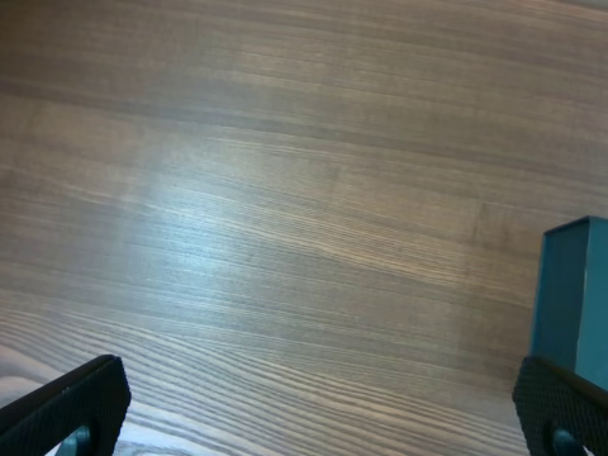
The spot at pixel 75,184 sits forty-seven centimetres from the camera.
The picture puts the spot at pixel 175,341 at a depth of forty-three centimetres.
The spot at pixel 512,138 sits forty-six centimetres from the camera.
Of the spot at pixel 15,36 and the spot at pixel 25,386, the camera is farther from the spot at pixel 15,36.
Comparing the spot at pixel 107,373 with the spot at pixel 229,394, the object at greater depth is the spot at pixel 229,394.
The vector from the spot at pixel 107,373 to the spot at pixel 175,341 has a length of thirty-seven centimetres.
